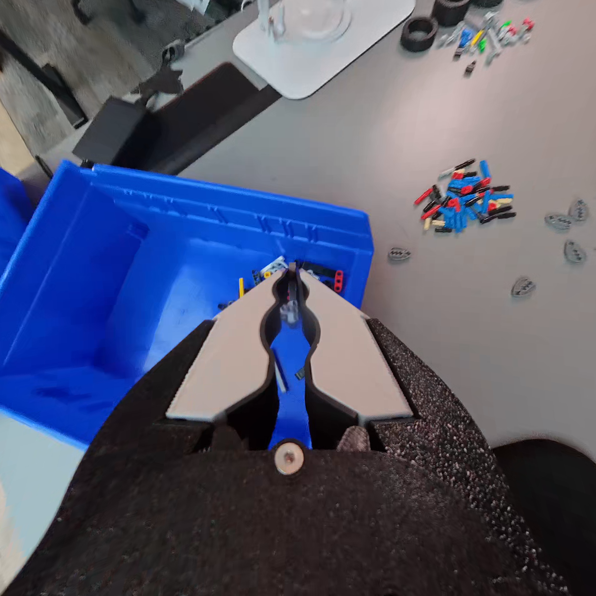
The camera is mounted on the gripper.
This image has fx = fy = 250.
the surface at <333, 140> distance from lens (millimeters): 317
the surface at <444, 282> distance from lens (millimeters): 261
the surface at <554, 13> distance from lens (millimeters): 311
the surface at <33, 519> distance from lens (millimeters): 264
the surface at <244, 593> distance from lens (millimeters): 37
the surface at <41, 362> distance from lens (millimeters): 245
